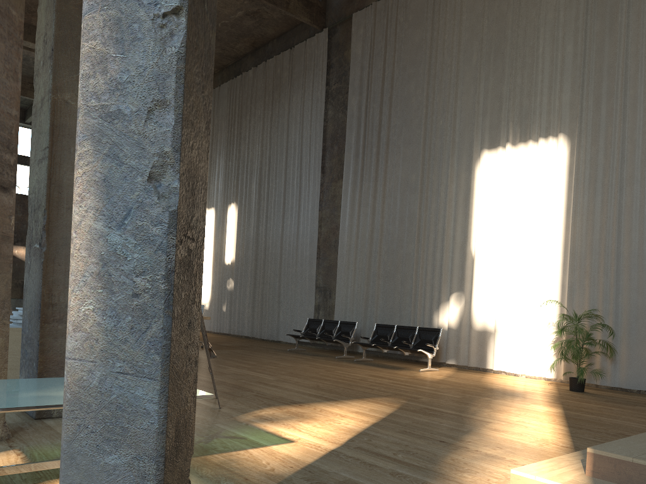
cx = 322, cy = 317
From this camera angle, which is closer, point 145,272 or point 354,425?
point 145,272

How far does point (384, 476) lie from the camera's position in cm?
367

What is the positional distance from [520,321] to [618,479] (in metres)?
7.45

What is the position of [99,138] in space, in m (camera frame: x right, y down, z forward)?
(-0.66, -0.53, 1.65)

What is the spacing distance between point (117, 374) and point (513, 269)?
9868 millimetres

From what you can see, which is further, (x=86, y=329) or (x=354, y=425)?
(x=354, y=425)

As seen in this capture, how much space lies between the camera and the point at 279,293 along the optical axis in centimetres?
1620

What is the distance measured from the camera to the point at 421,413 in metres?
6.09

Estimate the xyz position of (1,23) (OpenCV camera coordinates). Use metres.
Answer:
(-2.21, -2.02, 3.81)

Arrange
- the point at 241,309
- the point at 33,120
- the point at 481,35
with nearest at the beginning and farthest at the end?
the point at 33,120 → the point at 481,35 → the point at 241,309

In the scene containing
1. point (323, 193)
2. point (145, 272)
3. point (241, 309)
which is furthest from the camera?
point (241, 309)

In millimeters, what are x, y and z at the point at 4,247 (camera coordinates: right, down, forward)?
(-2285, -494, 3972)

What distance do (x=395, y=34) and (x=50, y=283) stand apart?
11181 millimetres

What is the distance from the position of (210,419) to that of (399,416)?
6.43 ft

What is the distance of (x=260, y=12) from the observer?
15655 millimetres

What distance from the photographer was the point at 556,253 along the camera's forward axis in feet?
32.3

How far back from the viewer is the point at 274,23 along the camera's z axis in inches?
638

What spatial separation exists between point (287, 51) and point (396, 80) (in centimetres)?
488

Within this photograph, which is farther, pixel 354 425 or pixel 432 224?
pixel 432 224

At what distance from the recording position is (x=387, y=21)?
13259 mm

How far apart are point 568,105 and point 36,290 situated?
9.18 metres

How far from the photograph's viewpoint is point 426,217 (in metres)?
12.2

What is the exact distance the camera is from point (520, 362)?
1034 cm
